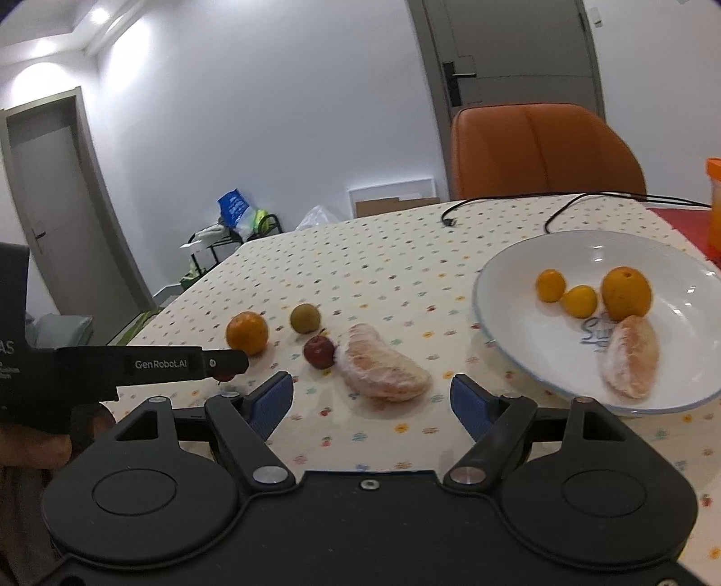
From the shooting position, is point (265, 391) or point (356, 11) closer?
point (265, 391)

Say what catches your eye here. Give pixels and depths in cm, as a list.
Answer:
- pomelo wedge (383,365): 20.9 cm
- plate (509,288): 23.7 cm

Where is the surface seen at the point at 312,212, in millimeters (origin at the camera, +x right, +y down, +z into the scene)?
(-300, -445, 1689)

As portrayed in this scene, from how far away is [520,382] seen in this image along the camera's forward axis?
0.617ft

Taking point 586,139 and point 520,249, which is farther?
point 586,139

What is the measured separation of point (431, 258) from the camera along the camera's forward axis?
1.184 feet

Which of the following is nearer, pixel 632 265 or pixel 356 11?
pixel 632 265

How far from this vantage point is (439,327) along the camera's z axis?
0.26 meters

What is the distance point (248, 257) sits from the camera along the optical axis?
52.8cm

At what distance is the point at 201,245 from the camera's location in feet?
6.22

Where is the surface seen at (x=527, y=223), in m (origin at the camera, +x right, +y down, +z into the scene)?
(0.201, -0.095, 0.390)

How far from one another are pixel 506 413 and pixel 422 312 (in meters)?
0.20

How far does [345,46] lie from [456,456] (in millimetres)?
1791

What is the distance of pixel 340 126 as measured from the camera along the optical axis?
157.6 centimetres

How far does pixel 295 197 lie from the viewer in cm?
184.5

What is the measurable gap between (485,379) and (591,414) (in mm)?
125

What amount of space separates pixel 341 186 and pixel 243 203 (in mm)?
611

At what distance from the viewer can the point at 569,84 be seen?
1.17 meters
